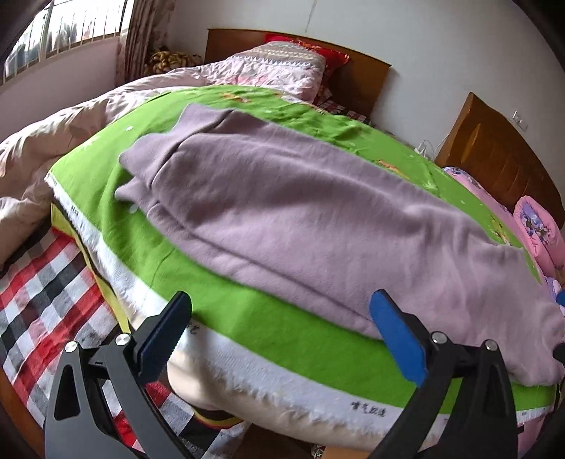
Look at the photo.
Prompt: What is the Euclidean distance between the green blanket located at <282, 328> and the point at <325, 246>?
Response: Around 58 millimetres

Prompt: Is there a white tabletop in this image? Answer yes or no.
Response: No

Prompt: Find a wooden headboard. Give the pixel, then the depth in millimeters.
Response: <353, 77>, 1174 millimetres

